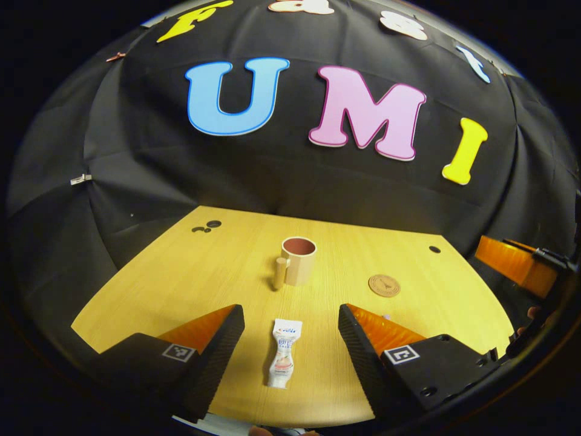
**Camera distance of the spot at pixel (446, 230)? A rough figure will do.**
roughly 639 millimeters

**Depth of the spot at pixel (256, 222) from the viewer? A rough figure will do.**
roughly 664 millimeters

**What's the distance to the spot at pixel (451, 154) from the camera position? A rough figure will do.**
roughly 466 millimeters

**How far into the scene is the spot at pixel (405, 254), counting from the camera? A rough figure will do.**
roughly 540 millimeters

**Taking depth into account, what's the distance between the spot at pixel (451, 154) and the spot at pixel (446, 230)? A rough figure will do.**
roughly 379 millimeters

